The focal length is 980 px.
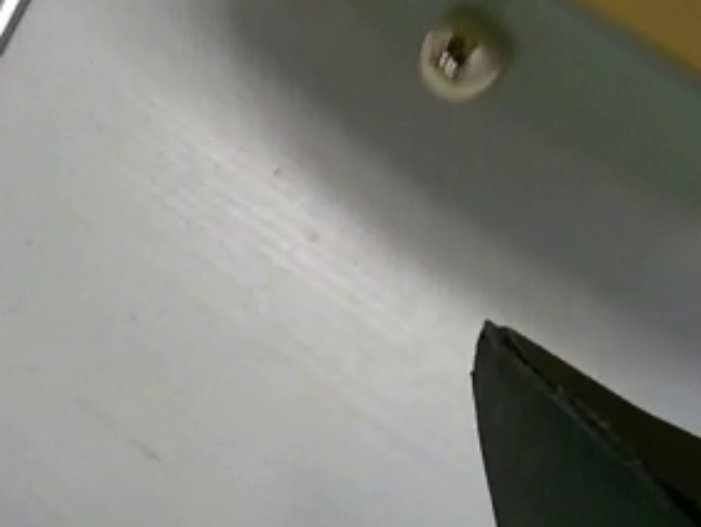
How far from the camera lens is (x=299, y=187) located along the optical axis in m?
0.30

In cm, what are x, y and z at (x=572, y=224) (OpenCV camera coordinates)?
(6.6, -1.2, 29.9)

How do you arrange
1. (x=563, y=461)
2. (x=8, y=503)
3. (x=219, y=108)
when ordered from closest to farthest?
(x=563, y=461), (x=8, y=503), (x=219, y=108)

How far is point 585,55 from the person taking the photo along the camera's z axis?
0.23m

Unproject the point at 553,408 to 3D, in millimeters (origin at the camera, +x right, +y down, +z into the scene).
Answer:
(23, 17, 116)

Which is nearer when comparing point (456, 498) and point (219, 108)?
point (456, 498)

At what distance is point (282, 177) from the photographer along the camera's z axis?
301 mm

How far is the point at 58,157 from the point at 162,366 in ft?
0.25

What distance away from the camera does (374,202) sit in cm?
30.0

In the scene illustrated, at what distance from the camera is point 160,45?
0.31m

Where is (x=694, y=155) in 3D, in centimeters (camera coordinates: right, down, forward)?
(8.1, -2.6, 23.7)

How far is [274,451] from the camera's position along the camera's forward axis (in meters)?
0.28

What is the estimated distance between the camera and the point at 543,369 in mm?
128

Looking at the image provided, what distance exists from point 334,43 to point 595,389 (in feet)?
0.69

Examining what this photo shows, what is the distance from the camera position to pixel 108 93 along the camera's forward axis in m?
0.31

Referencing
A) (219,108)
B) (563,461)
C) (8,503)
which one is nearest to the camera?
(563,461)

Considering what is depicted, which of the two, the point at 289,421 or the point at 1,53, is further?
the point at 1,53

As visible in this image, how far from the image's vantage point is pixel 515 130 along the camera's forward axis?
1.000 ft

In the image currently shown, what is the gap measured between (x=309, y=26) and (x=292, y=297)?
0.09m

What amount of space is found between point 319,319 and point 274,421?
33 millimetres

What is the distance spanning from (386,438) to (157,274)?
84 mm

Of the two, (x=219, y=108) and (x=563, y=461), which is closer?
(x=563, y=461)

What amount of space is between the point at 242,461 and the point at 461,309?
0.08m
